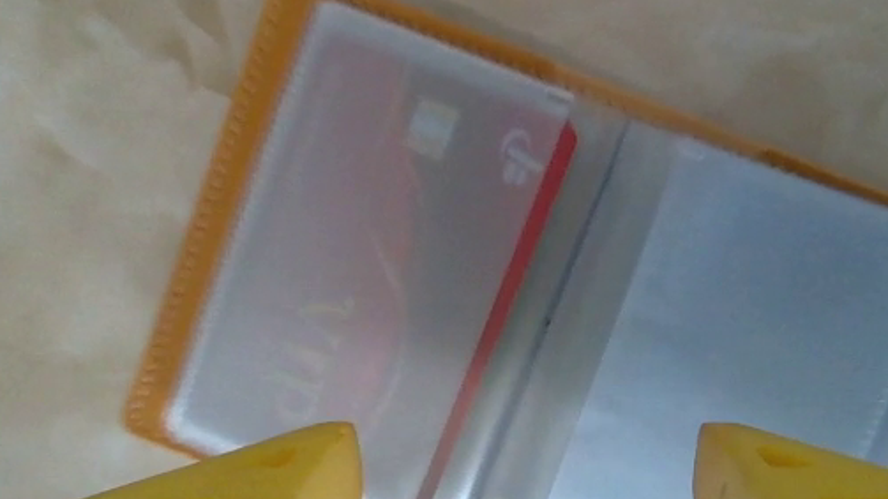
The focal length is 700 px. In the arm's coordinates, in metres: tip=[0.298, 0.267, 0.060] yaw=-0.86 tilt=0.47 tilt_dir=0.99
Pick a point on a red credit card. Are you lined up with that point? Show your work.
Red credit card: pixel (383, 279)
Going straight down, the gripper lands at: (555, 382)
Offset right in the image ~ -0.033 m
Offset up in the image ~ 0.019 m
Image right, in the arm's axes = (cos(yaw), sin(yaw)) = (cos(-0.86), sin(-0.86)) = (0.652, -0.758)
Image up, in the arm's axes = (-sin(yaw), cos(yaw)) = (0.758, 0.652)
Move = offset right * image right + offset up * image up = -0.033 * (0.652, -0.758) + 0.019 * (0.758, 0.652) = (-0.007, 0.037) m
Target = tip + move = (0.298, 0.267) + (-0.007, 0.037) = (0.291, 0.304) m
Distance to move = sqrt((-0.007)**2 + 0.037**2) = 0.038 m
Lined up (within 0.02 m)? 0.038 >= 0.02, so no
